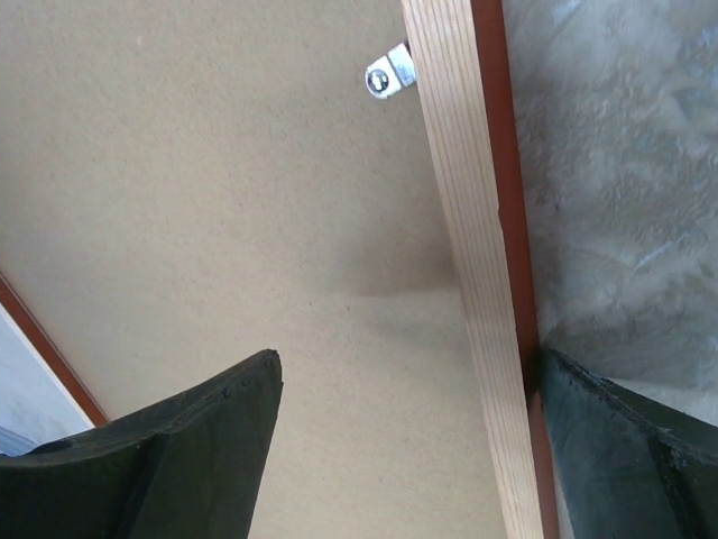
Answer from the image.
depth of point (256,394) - 5 inches
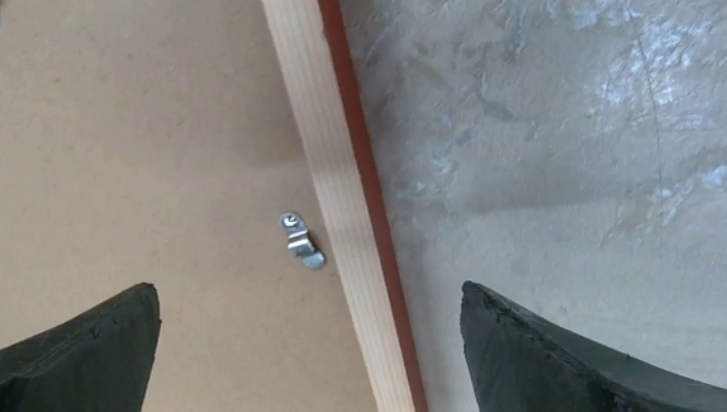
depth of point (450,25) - 6 inches
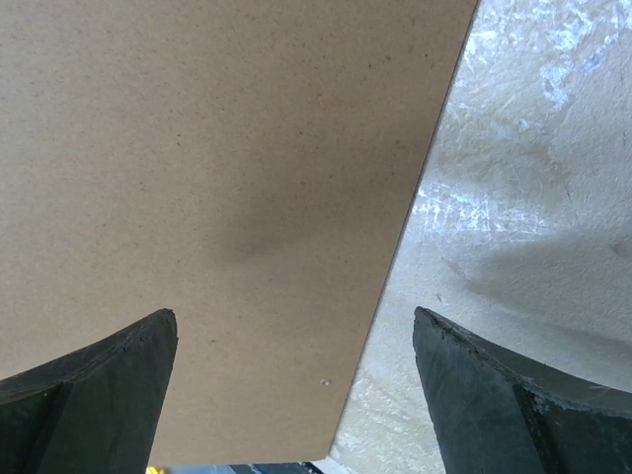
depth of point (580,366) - 5 inches
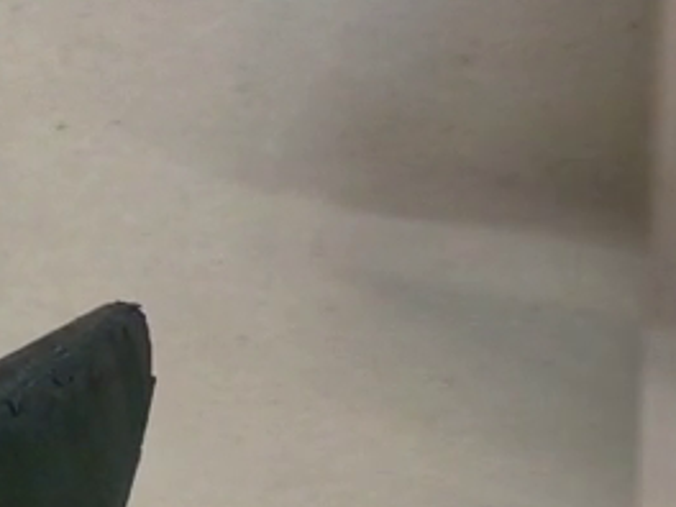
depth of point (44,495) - 5 inches
